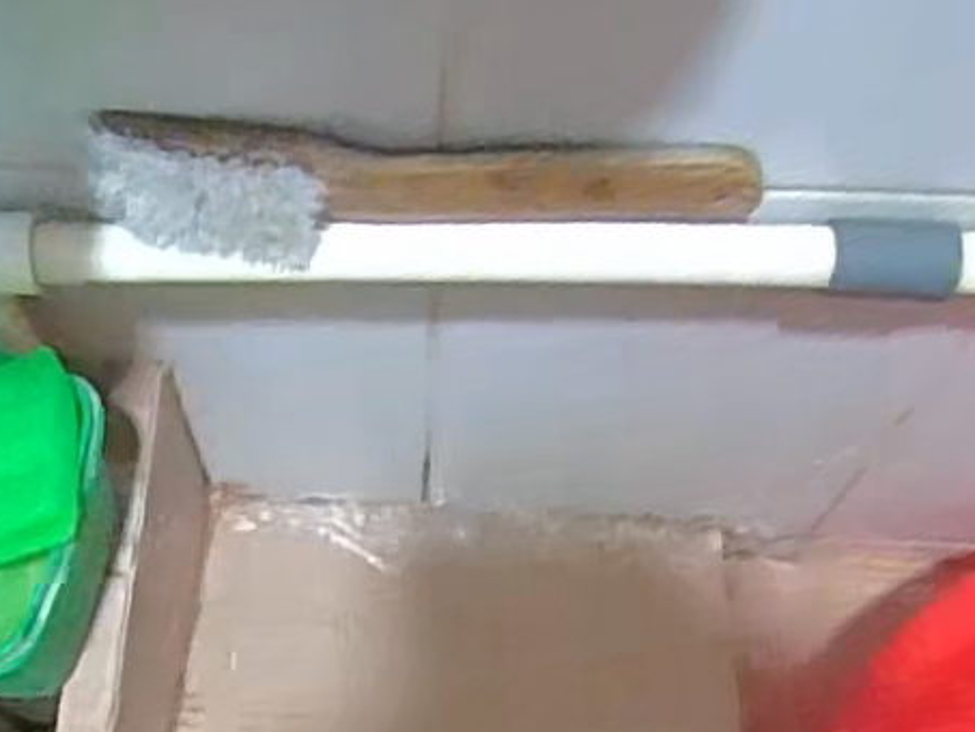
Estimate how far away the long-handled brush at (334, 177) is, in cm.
40.2
